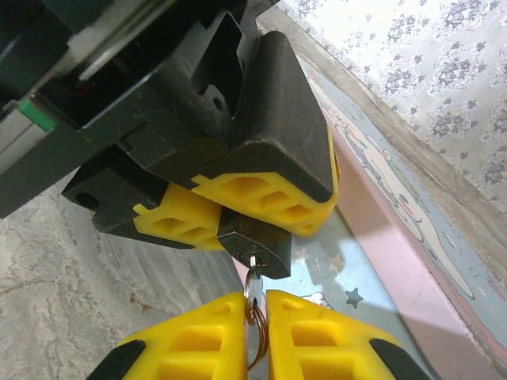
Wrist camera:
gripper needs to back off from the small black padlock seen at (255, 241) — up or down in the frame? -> down
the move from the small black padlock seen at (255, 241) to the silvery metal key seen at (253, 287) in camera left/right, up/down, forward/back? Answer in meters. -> left: 0.000; down: 0.014; forward: 0.001
